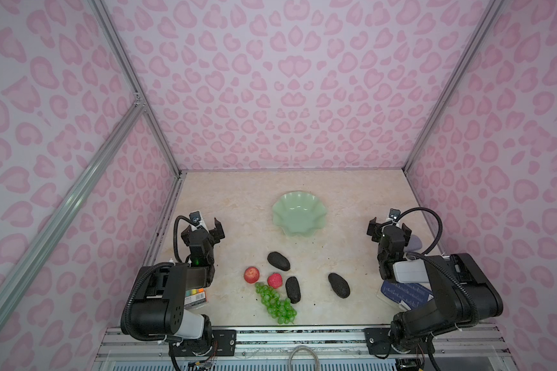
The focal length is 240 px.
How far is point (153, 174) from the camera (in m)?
1.078
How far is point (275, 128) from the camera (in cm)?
108.6
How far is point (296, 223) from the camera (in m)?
1.029
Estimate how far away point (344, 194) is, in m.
1.143
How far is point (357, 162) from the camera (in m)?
1.240
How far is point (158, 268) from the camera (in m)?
0.509
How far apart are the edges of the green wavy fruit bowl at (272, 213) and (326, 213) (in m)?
0.229
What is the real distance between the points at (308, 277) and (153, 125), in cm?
89.2
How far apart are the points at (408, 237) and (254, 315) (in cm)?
59.2
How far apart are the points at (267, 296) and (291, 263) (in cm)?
16.6
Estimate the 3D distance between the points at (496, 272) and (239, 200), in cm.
97.9
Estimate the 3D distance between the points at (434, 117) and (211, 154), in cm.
101.6
